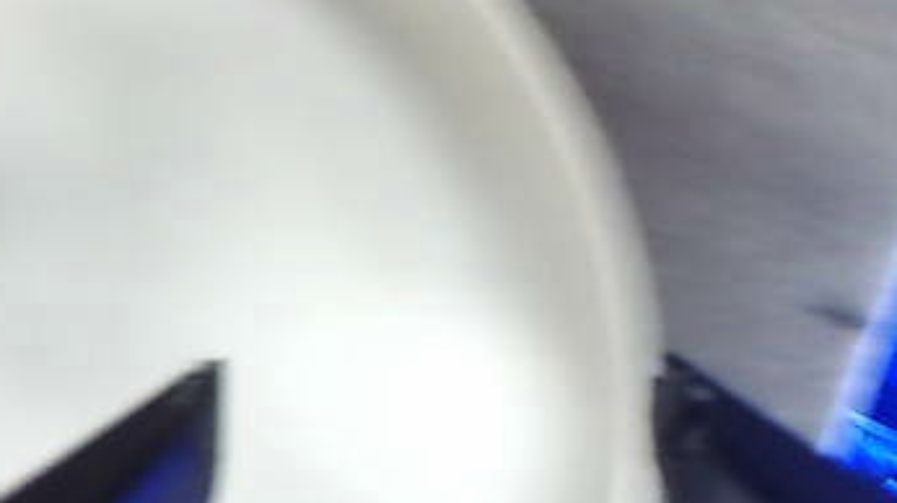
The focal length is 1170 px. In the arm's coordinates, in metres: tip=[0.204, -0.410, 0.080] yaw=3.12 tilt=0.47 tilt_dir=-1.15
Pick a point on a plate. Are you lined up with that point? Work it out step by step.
Plate: pixel (60, 239)
Going straight down, the gripper lands at: (524, 344)
Offset right in the image ≈ -0.083 m
Offset up in the image ≈ 0.017 m
Image right, in the arm's axes = (cos(yaw), sin(yaw)) = (cos(3.12), sin(3.12)) = (-1.000, 0.022)
Image up, in the arm's axes = (-sin(yaw), cos(yaw)) = (-0.022, -1.000)
Move = offset right · image right + offset up · image up = -0.083 · (-1.000, 0.022) + 0.017 · (-0.022, -1.000) = (0.083, -0.019) m
Goal = tip + move = (0.204, -0.410) + (0.083, -0.019) = (0.287, -0.429) m
Distance to move = √(0.083² + (-0.019)²) = 0.085 m
Lined up (within 0.02 m)? 0.085 ≥ 0.02, so no
